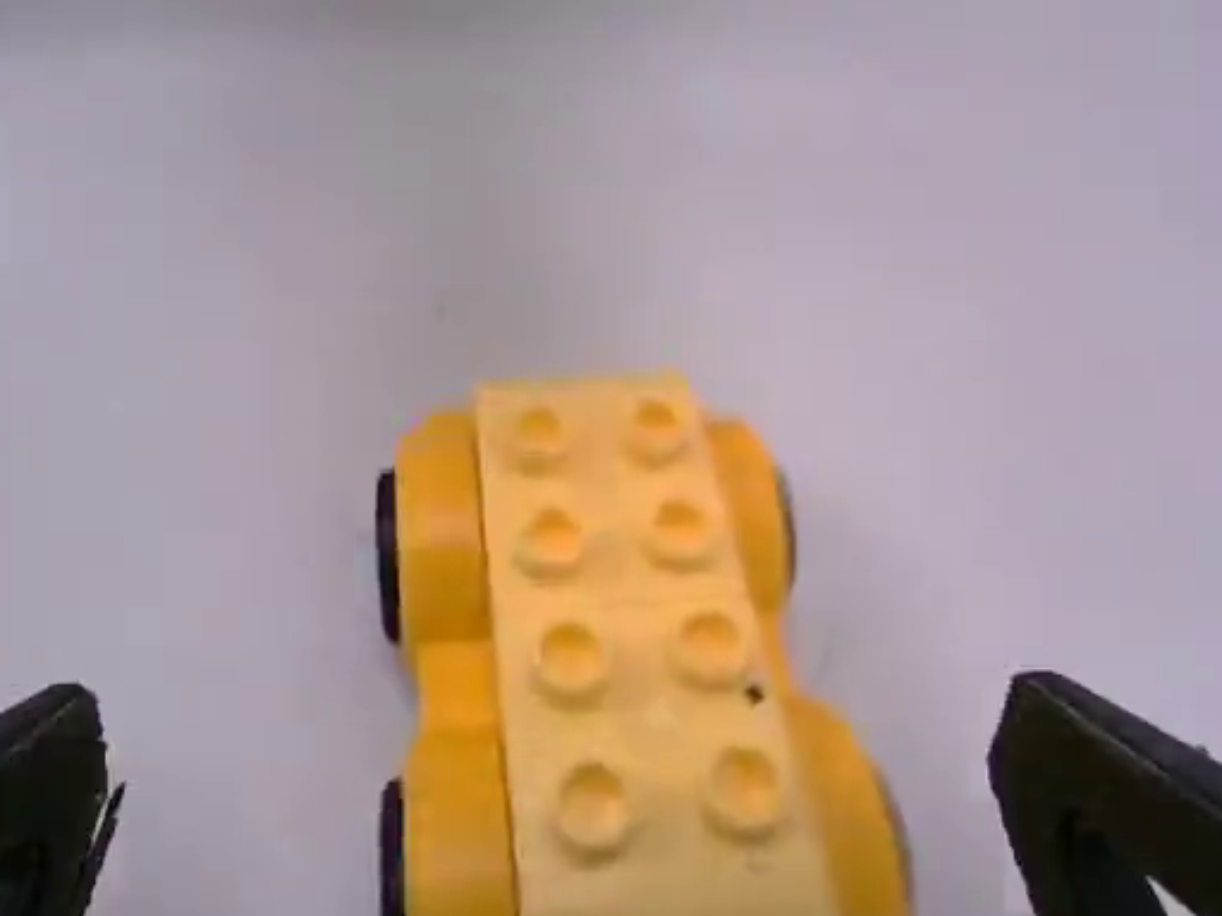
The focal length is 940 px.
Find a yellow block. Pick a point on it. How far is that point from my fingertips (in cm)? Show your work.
Where the fingertips would meet: pixel (554, 732), depth ≈ 9.5 cm
Yellow block: pixel (658, 795), depth ≈ 9.8 cm
Forward = object depth - fingertip depth = 9.8 - 9.5 = 0.3 cm
Right of the fingertips ≈ 1.1 cm
Down from the fingertips ≈ 0.8 cm
Straight-line distance = √(forward² + right² + down²) = √(0.3² + 1.1² + 0.8²) = 1.4 cm
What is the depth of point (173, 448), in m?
0.18
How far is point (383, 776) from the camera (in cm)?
13.9
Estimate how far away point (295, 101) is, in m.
0.25
